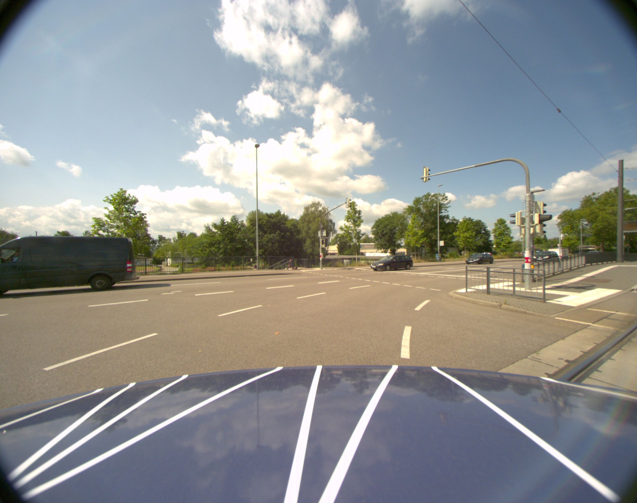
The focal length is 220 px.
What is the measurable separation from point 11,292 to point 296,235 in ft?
151

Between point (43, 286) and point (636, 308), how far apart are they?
69.9 feet

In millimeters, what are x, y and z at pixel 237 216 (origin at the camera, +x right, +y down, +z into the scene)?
(-18180, -8320, 49407)

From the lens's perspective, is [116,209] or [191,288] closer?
[191,288]

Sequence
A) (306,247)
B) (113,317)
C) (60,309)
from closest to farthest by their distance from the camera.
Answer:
(113,317) → (60,309) → (306,247)

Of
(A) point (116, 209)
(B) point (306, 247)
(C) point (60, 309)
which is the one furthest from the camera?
(B) point (306, 247)

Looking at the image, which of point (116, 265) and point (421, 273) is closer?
point (116, 265)

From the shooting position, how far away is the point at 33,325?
18.7 feet

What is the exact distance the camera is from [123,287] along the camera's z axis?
41.0ft

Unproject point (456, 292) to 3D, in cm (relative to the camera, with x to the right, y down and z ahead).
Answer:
(586, 163, 960)

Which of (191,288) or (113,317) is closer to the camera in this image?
(113,317)

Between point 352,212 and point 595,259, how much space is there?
21.8 m

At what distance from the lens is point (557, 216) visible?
2846 inches

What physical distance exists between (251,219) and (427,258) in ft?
120

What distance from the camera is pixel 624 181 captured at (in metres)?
18.2

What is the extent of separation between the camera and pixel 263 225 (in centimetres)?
4924

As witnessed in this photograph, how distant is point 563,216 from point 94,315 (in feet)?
330

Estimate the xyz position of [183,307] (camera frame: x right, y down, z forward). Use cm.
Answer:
(-453, 177, 743)

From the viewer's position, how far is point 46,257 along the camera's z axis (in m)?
9.82

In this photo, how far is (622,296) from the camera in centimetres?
802

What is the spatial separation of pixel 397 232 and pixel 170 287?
183 feet

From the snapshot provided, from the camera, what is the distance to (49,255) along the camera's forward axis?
32.4 feet

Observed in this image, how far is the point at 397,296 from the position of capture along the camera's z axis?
886cm
